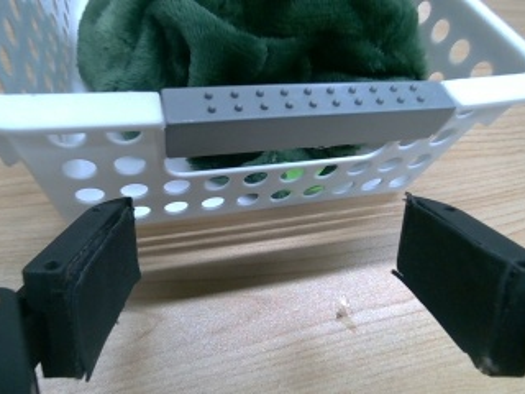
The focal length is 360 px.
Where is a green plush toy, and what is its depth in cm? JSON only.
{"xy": [158, 45], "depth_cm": 13.6}
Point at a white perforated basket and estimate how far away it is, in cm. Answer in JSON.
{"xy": [58, 127], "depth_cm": 7.7}
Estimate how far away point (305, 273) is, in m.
0.147
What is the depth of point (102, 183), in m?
0.097
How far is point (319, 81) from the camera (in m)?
0.152
